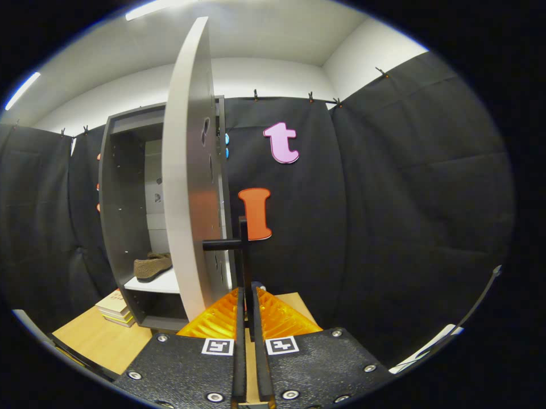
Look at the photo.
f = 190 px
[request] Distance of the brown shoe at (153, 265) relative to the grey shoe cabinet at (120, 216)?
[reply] ~12.1 centimetres.
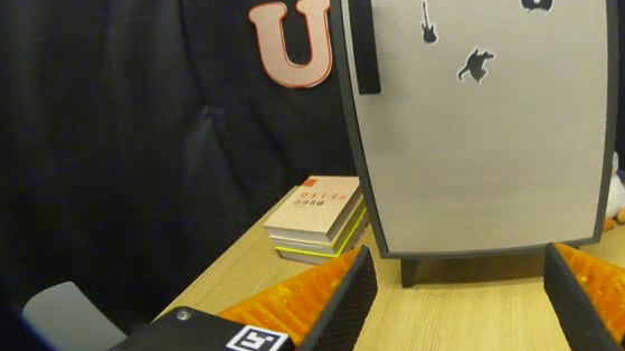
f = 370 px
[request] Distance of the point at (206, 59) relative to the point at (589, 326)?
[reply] ~126.7 centimetres.
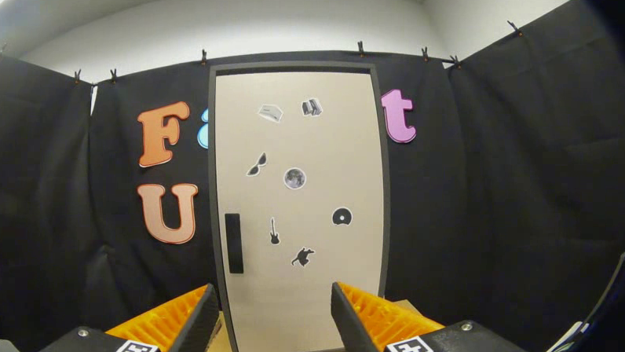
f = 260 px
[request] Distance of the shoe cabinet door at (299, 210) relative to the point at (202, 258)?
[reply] ~69.5 centimetres.
